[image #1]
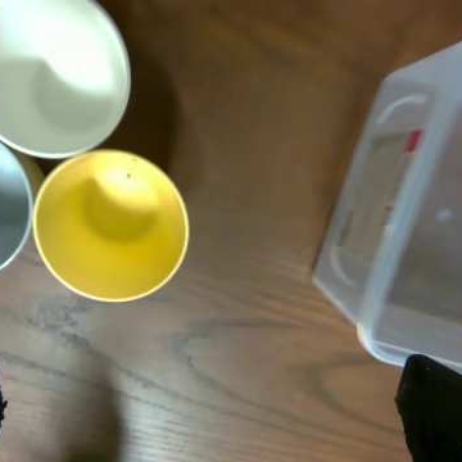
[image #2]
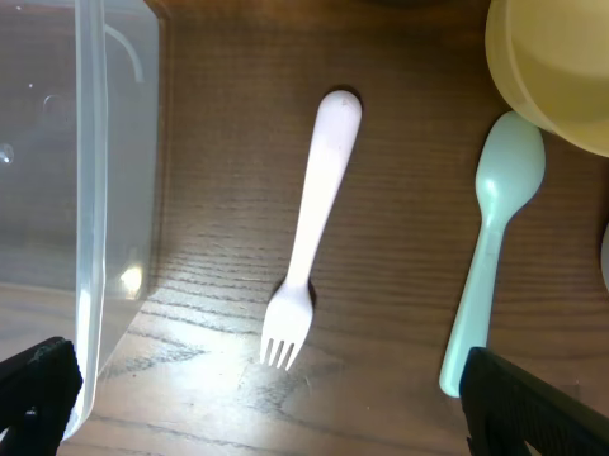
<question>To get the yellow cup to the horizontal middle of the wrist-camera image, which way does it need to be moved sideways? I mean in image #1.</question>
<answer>Right.</answer>
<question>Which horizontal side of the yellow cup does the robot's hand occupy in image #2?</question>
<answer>Left.</answer>
